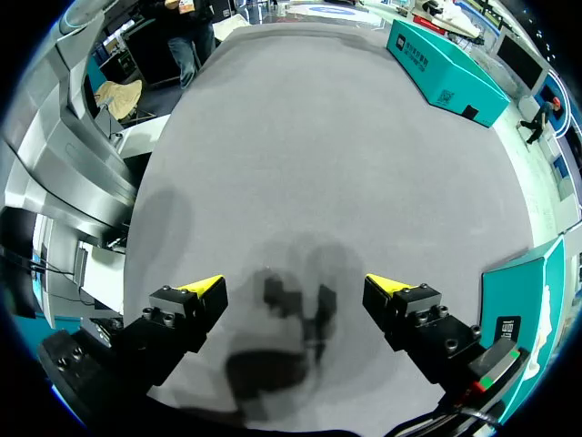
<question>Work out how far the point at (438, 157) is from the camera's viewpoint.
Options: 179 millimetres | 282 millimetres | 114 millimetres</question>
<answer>282 millimetres</answer>
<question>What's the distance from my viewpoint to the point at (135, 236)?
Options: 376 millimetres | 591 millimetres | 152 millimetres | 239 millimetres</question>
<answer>239 millimetres</answer>
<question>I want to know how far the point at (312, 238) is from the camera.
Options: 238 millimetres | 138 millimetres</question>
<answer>238 millimetres</answer>
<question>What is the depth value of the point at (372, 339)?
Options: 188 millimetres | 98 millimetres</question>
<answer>188 millimetres</answer>
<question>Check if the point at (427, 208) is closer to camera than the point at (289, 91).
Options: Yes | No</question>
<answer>Yes</answer>
